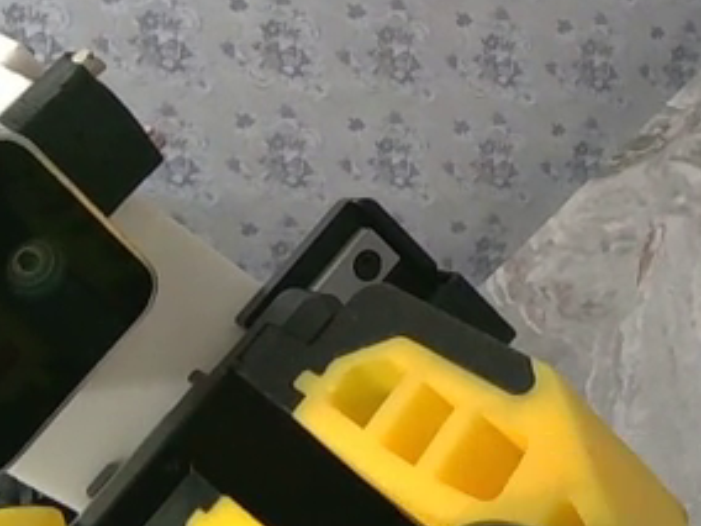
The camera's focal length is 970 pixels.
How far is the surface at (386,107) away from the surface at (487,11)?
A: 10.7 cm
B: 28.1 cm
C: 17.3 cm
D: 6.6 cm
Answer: A: 10.7 cm
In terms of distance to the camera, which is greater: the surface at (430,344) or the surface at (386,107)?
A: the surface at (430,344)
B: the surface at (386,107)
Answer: B: the surface at (386,107)
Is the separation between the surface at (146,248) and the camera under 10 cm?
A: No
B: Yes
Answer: A: No
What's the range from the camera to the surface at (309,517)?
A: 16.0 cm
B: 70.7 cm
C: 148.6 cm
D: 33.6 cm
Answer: A: 16.0 cm
